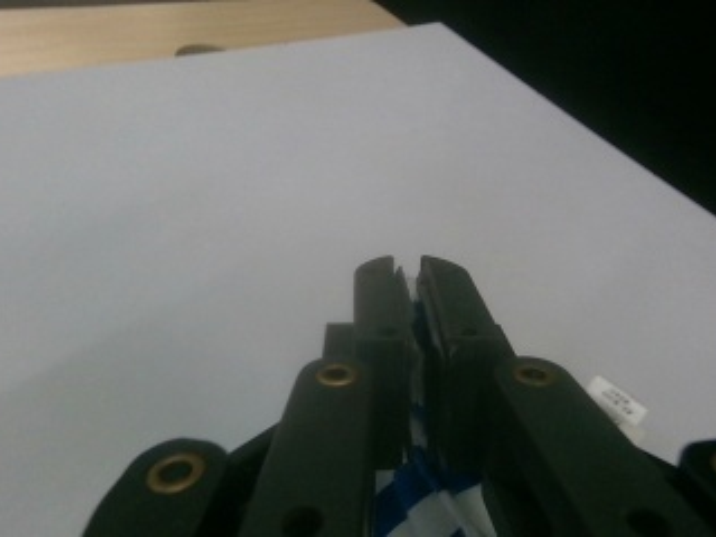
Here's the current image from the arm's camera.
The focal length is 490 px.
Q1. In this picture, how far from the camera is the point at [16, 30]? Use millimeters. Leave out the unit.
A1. 302

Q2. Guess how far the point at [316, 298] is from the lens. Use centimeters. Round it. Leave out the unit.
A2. 21

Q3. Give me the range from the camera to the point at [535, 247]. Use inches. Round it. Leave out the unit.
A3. 11

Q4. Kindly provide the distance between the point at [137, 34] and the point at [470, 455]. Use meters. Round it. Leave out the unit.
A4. 0.37

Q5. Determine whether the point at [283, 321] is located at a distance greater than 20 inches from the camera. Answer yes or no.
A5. No.

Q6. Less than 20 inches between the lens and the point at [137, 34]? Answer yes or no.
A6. Yes.

